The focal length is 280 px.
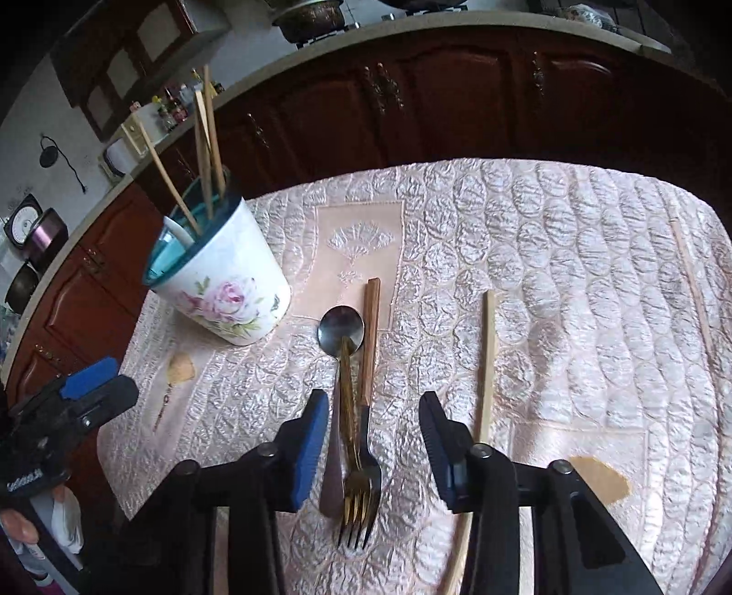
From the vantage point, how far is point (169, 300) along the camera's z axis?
19.1cm

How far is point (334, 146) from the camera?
2.454ft

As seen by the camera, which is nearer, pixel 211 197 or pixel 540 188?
pixel 540 188

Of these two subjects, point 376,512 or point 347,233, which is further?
point 347,233

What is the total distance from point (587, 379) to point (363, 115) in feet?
2.697

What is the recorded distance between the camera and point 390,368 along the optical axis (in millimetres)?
200

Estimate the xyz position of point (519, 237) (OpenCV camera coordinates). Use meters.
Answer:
(0.129, -0.074, 0.211)

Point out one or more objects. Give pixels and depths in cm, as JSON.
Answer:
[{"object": "metal spoon", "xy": [341, 330], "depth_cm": 22.5}, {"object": "wood-handled utensil", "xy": [370, 330], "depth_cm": 21.9}, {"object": "loose chopstick", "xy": [487, 366], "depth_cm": 17.4}, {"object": "gold fork", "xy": [354, 499], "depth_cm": 15.3}]

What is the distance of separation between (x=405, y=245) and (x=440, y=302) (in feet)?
0.233

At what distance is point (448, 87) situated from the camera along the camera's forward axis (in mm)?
523

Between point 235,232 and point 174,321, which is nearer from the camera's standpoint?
point 235,232

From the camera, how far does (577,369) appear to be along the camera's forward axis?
0.492 feet

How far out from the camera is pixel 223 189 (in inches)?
7.50

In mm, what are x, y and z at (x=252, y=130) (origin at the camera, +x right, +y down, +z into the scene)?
(-387, -635, 707)

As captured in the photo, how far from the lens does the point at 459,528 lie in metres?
0.123

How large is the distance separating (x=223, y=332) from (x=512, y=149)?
0.845 m

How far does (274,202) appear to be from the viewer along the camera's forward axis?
1.049 feet

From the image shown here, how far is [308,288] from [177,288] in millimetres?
129
